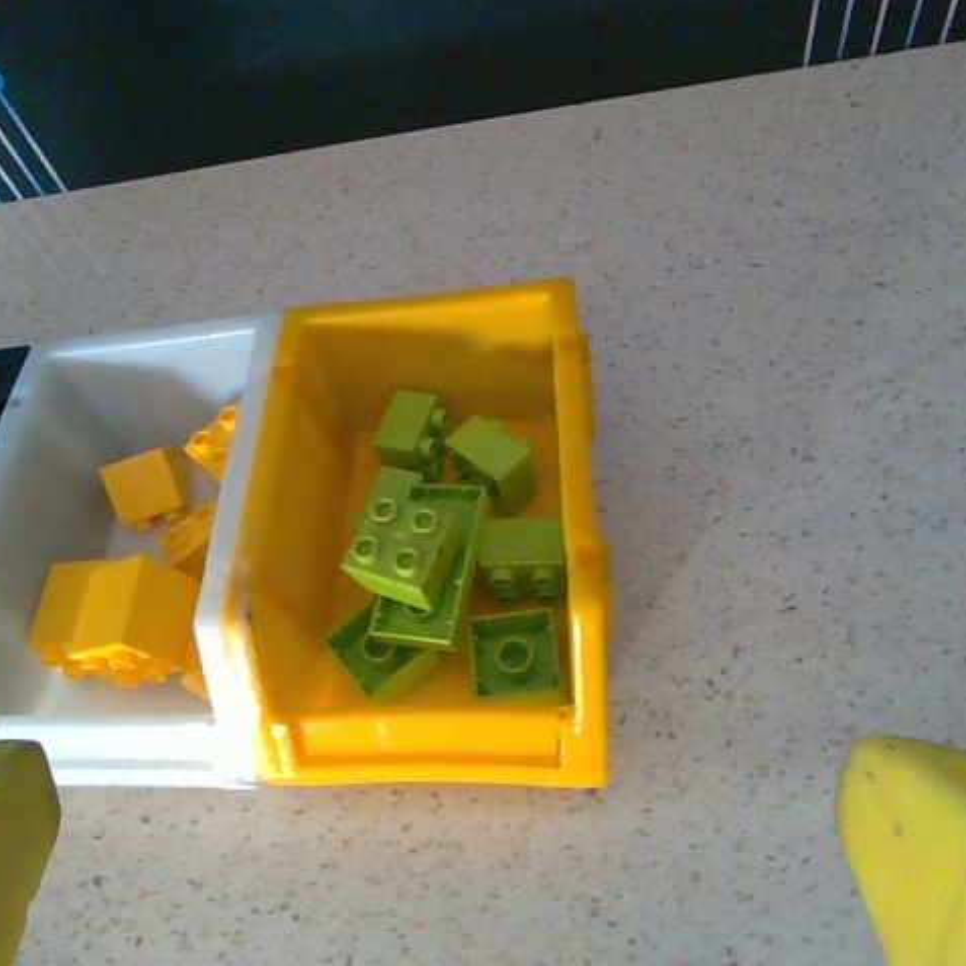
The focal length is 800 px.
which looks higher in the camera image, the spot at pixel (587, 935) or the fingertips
the fingertips
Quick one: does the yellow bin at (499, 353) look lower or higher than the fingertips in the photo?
higher
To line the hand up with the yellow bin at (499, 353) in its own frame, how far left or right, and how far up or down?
2.6 centimetres to the right, then 2.6 centimetres down
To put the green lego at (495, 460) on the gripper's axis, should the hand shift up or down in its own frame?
down
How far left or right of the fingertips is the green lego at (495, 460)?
2.3 centimetres to the right
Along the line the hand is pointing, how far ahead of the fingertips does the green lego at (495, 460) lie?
22.5 centimetres
